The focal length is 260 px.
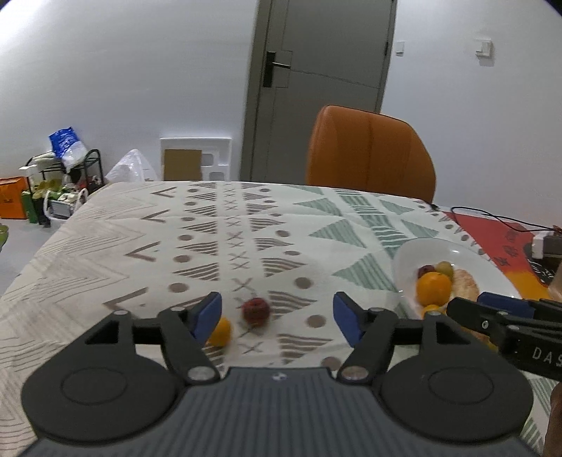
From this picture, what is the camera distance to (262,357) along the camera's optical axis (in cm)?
19.8

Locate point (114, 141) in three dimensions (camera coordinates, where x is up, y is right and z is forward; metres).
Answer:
(0.629, -1.114, 1.433)

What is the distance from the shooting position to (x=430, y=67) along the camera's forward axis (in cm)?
102.6

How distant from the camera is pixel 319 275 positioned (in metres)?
0.29

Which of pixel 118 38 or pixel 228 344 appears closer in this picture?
pixel 228 344

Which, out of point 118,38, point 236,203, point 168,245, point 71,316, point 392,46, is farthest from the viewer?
point 392,46

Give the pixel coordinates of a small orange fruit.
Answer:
(220, 331)

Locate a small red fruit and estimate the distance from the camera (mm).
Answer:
(255, 311), 218 mm

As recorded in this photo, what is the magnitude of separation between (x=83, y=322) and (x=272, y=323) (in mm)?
181

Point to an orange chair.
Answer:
(369,155)

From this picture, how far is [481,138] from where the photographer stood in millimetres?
806

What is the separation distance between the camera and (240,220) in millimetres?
368

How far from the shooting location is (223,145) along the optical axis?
5.165 feet

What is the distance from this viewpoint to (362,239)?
1.192 feet

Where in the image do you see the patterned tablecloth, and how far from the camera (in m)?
(211, 229), 0.344 m

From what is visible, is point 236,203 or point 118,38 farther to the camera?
point 118,38

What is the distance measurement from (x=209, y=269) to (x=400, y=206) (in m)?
0.41

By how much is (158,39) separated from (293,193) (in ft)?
4.95

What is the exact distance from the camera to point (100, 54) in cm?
108.2

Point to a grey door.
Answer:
(323, 88)

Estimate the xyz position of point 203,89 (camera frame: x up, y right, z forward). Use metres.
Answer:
(0.893, -0.461, 1.382)

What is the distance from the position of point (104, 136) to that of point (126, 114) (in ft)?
0.77
